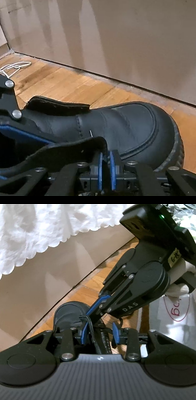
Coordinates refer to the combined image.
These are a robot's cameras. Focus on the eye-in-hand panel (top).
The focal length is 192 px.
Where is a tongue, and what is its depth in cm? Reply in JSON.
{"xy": [59, 108], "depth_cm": 19.2}
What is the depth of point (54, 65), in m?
0.55
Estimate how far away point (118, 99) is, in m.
0.36
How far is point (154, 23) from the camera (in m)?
0.26
